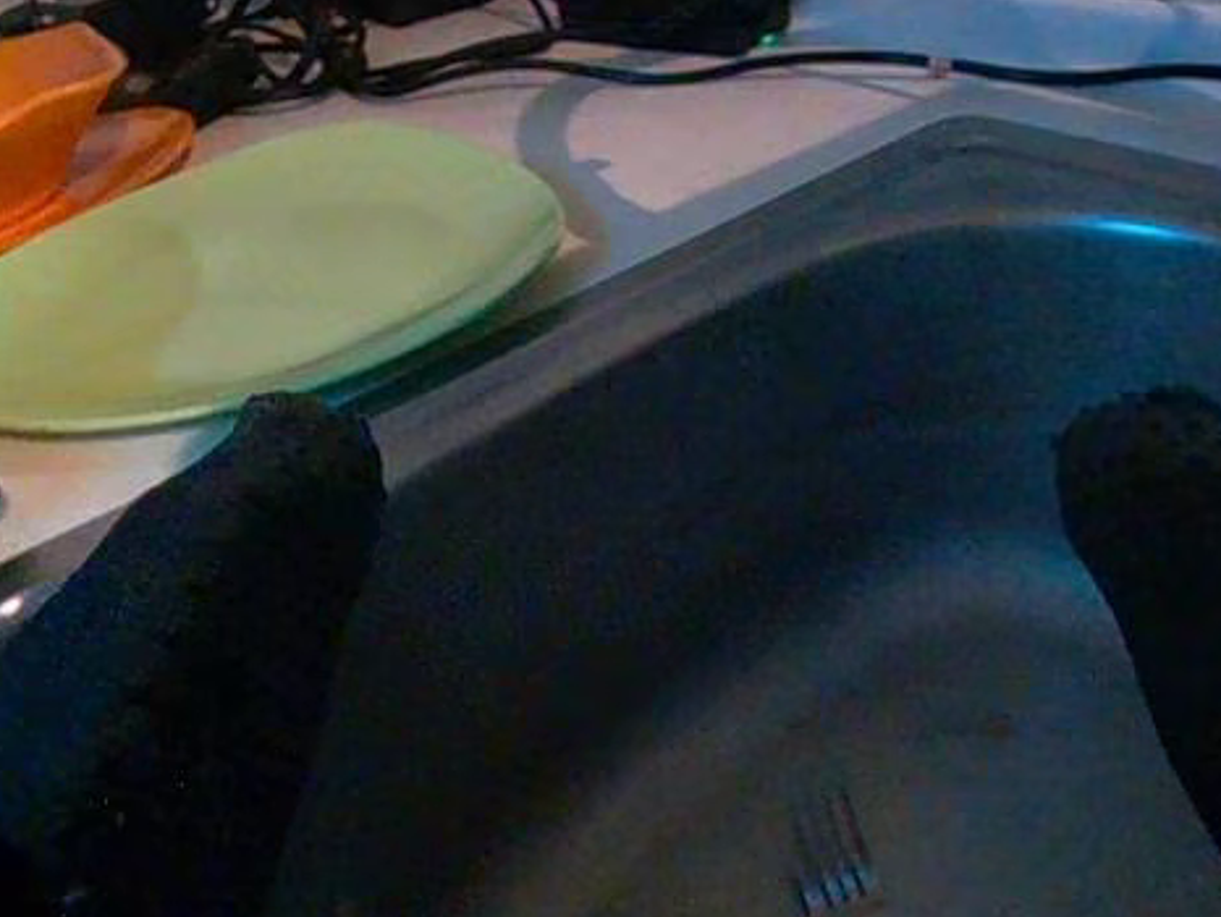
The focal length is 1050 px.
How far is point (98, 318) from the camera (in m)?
0.392
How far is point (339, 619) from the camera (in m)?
0.088
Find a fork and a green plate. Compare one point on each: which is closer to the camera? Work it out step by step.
Fork: at (842, 902), depth ≈ 35.0 cm
Green plate: at (318, 252), depth ≈ 41.6 cm
Comparison: 35.0 < 41.6
Closer: fork
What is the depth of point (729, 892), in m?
0.358
